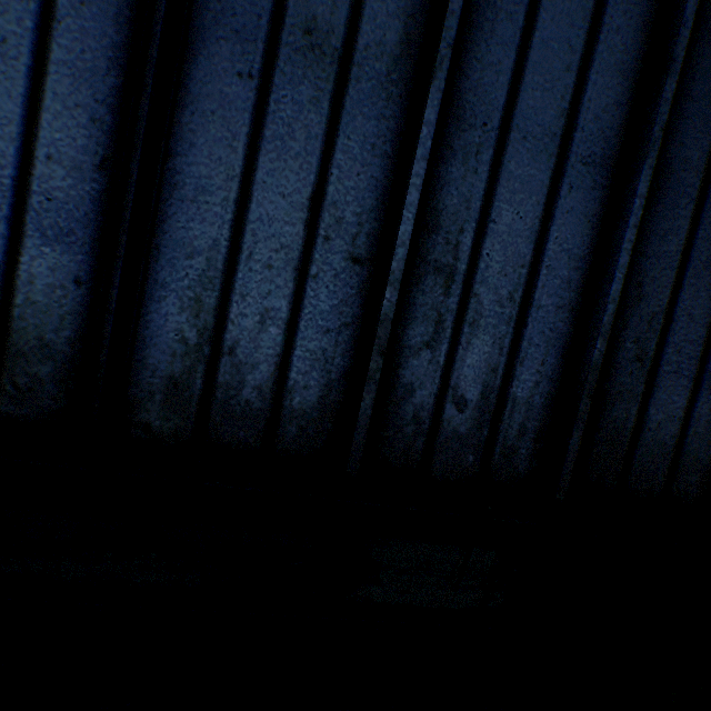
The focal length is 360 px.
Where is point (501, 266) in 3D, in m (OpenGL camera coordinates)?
(0.92, 0.57, -2.25)

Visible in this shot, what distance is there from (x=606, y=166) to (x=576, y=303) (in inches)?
35.2

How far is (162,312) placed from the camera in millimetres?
1945

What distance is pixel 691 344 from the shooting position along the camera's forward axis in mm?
2557

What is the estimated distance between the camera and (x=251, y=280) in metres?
2.00

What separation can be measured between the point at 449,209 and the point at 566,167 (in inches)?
32.6

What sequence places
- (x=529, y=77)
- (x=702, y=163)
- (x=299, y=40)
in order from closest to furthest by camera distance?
(x=299, y=40) < (x=529, y=77) < (x=702, y=163)

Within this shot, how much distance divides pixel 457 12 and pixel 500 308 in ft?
5.36

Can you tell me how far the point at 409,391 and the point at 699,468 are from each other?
2394 millimetres

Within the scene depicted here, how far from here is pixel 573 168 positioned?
226 centimetres

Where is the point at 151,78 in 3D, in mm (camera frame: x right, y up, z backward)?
(-983, 1336, -1714)

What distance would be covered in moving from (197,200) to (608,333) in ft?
8.55

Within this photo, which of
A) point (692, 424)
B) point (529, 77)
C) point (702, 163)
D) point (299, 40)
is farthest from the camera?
point (692, 424)

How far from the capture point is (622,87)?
2.25 meters

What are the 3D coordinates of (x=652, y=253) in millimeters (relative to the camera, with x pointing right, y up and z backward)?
(2023, 692, -2420)

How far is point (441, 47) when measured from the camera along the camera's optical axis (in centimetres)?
192

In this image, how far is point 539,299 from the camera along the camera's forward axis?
7.60 ft

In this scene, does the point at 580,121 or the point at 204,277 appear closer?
the point at 204,277

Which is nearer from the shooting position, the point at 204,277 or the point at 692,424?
the point at 204,277

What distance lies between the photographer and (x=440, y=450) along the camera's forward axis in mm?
2314

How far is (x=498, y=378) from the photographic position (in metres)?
2.33

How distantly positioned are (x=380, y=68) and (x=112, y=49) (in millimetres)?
1373

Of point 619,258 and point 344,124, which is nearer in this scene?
point 344,124
